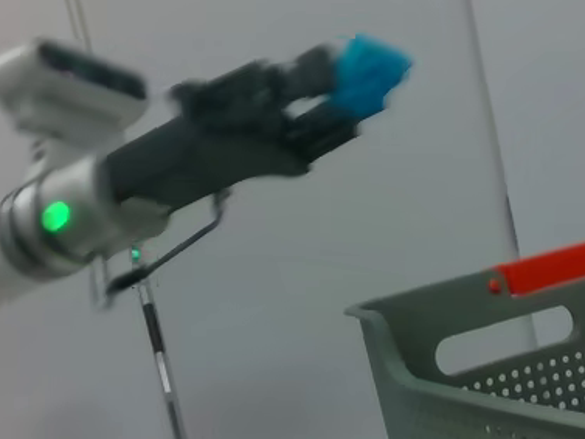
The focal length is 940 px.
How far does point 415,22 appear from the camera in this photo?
872 millimetres

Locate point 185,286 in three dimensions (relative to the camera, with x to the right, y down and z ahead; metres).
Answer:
(-0.093, 0.058, 0.816)

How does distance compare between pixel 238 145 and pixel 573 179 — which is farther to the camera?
pixel 573 179

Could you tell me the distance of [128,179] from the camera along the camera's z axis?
0.508 m

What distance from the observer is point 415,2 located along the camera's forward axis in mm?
872

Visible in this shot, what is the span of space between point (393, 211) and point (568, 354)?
255 millimetres

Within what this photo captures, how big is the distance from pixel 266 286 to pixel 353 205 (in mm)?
109

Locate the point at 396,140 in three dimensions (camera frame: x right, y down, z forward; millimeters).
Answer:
(96, -73, 867)

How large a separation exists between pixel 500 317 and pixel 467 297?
3.0 centimetres

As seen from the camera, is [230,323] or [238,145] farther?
[230,323]

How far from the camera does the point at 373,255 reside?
2.821 feet

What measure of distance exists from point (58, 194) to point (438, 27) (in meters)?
0.473

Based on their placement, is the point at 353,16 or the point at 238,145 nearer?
the point at 238,145

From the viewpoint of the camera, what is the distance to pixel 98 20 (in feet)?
2.629

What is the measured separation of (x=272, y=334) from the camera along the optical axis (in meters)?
0.834

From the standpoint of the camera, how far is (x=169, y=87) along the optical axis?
2.675ft

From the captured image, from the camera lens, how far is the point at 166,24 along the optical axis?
81.5 centimetres

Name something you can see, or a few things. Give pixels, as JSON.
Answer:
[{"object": "blue block", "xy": [371, 67]}]
